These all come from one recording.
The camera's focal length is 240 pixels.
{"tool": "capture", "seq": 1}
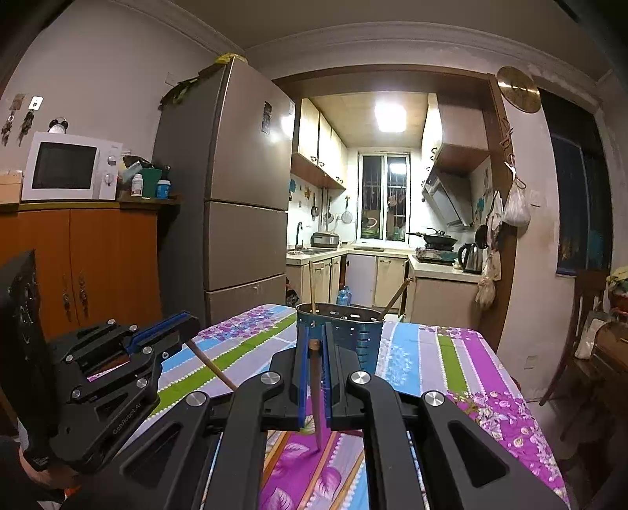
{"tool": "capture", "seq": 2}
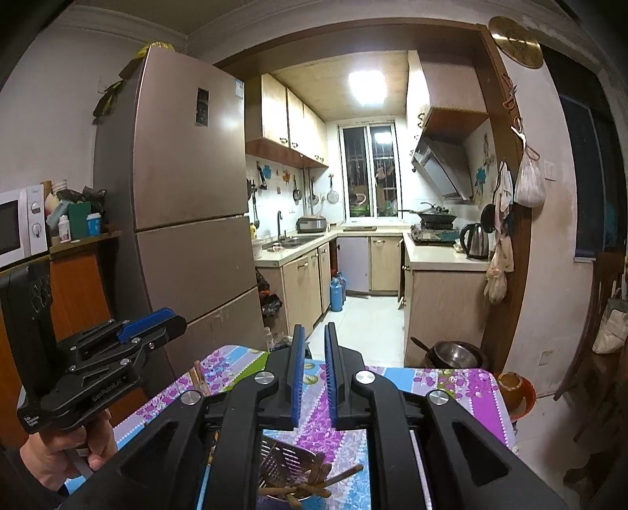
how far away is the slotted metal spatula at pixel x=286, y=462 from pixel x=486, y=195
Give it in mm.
1688
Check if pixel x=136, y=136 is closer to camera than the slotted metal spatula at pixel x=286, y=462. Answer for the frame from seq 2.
No
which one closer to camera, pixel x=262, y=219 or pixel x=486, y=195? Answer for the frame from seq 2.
pixel x=486, y=195
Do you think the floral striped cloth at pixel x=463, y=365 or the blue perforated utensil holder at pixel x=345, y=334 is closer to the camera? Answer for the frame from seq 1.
blue perforated utensil holder
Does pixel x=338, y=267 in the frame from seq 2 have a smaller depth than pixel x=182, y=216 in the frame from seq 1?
No
